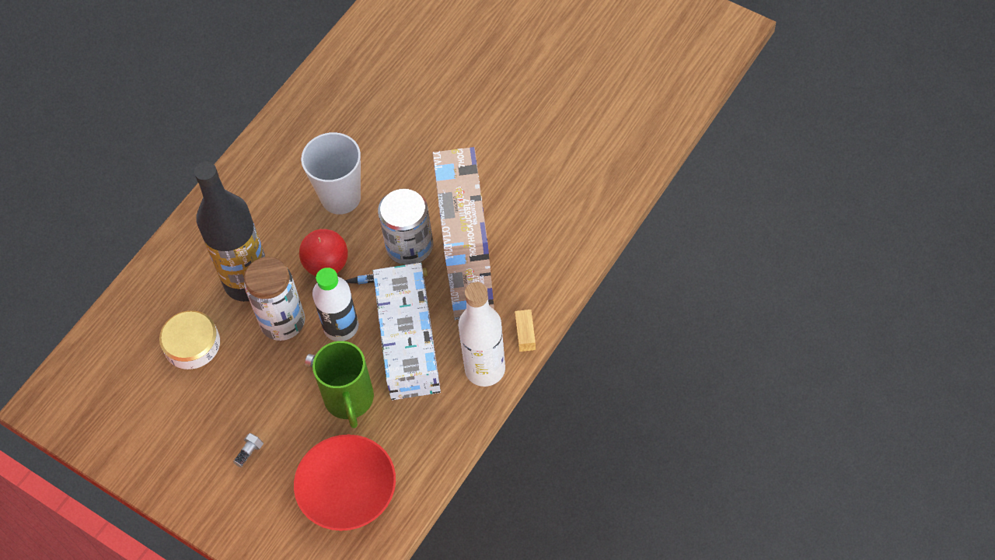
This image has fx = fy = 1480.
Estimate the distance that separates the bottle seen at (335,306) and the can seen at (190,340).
About 0.8 ft apart.
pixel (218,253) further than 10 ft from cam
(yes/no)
no
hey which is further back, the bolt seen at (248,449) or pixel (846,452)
Pixel (846,452) sits farther back.
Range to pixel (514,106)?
Roughly 7.9 ft.
